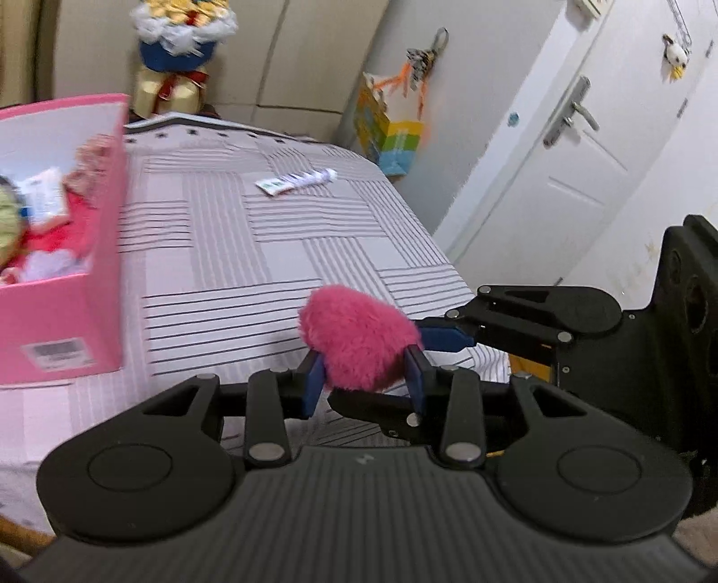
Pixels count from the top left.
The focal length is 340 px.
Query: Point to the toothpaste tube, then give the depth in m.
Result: (296, 180), 0.42 m
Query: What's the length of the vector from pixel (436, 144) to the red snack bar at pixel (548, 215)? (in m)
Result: This image doesn't seem to have a red snack bar in it.
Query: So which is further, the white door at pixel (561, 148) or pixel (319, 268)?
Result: The white door at pixel (561, 148)
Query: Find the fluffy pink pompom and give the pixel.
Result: (357, 339)
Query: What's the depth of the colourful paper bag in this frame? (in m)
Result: 0.79 m
